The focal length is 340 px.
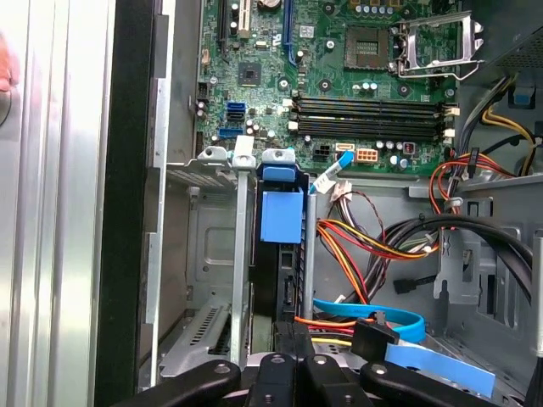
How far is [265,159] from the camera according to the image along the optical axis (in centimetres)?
17.2

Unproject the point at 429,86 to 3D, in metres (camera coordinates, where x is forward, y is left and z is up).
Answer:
(0.315, -0.150, 0.116)

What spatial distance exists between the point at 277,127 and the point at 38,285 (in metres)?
0.28

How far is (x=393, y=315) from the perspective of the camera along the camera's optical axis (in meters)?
0.20

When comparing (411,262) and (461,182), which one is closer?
(461,182)

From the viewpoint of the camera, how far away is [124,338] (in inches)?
6.16

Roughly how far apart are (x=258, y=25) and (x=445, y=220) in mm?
242

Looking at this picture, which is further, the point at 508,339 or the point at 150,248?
the point at 508,339

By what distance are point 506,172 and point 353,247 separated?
0.14 m

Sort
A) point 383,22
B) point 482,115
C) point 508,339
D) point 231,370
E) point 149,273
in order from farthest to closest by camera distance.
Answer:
point 383,22 > point 482,115 > point 508,339 > point 149,273 > point 231,370

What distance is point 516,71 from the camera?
293 millimetres

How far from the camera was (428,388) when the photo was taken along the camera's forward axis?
96 mm

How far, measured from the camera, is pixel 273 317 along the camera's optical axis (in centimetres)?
17.6

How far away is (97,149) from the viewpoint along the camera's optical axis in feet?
1.09

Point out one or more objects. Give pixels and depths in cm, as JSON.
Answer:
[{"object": "green motherboard", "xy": [339, 76], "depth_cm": 31.5}, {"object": "drive cage", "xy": [208, 280], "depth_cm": 32.5}, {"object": "disk", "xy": [281, 246], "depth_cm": 17.7}]

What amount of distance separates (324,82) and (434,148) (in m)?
0.12

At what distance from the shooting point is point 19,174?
333 mm

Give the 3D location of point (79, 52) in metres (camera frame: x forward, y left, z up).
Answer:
(0.336, 0.194, 0.158)
